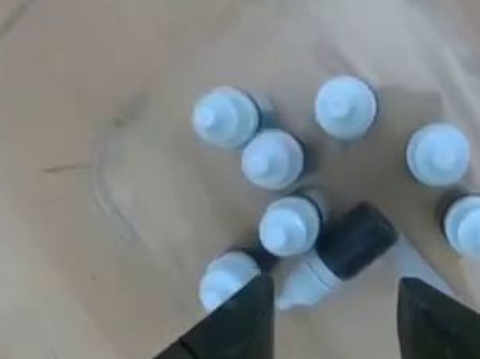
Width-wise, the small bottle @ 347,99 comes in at 1.8 centimeters.
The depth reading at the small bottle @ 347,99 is 14.1 centimeters.
